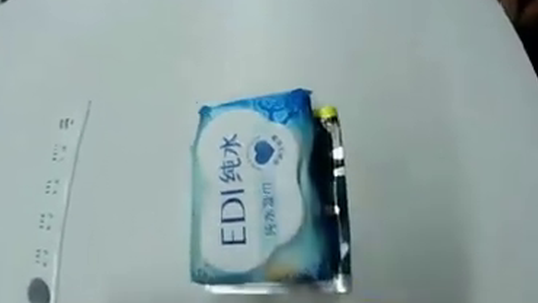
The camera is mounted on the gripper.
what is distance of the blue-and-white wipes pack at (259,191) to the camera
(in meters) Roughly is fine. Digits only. 0.19
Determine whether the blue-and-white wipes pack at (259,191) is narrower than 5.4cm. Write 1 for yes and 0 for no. 0
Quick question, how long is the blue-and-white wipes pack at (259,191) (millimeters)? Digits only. 124
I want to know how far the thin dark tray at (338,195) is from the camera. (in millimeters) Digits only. 244
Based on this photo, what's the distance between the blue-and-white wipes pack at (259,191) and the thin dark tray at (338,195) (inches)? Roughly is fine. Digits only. 3
